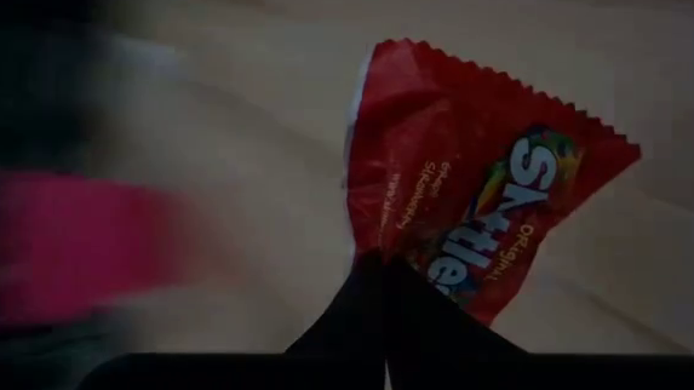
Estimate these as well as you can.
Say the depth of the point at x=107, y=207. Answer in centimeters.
38.1 centimeters
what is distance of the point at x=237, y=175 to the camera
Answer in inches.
11.8 inches
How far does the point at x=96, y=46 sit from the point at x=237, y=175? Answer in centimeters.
32.8 centimeters
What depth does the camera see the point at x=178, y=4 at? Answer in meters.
0.353 meters
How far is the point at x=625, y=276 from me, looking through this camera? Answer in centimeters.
14.8 centimeters
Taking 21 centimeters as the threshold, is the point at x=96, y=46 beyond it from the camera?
yes
